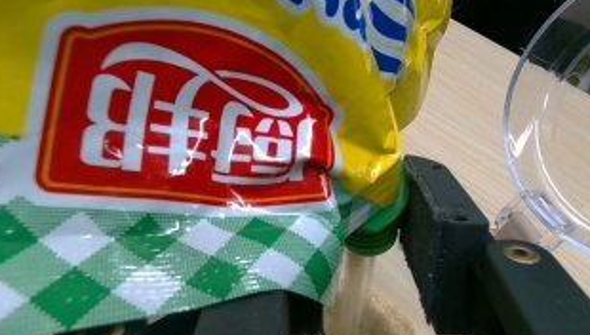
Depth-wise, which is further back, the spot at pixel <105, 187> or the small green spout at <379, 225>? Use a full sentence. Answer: As for the spot at pixel <105, 187> and the small green spout at <379, 225>, the farther away is the small green spout at <379, 225>.
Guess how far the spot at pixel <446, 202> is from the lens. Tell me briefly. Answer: The spot at pixel <446, 202> sits 8.1 cm from the camera.
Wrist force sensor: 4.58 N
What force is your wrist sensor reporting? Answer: My wrist sensor is reporting a force of 4.58 N.
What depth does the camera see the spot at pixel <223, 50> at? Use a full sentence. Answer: The image puts the spot at pixel <223, 50> at a depth of 6.8 cm.
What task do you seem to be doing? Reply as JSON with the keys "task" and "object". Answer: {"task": "pouring out the contents of a bag", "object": "plastic bag with a green spout"}
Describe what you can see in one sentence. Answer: A shiny yellow plastic bag with an upside-down red label and a green and white checked pattern is tipped over beside a black gripper, with a clear plastic container on a light wood-look surface at the right.
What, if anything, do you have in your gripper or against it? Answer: My black gripper appears to be holding a plastic bag by the green piece at its end.
